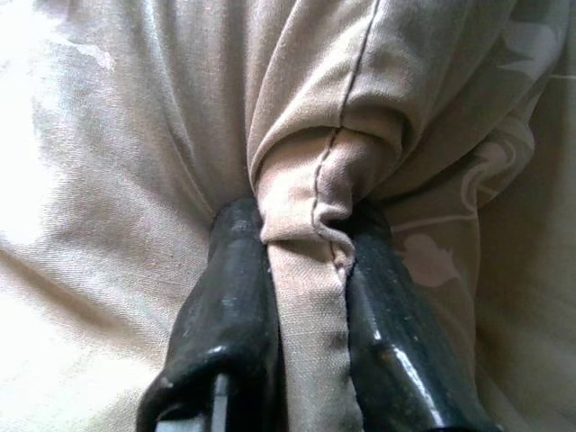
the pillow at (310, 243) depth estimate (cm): 6
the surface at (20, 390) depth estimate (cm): 9
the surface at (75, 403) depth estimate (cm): 8
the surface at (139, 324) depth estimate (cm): 9
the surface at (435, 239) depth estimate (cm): 10
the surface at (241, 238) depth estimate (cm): 7
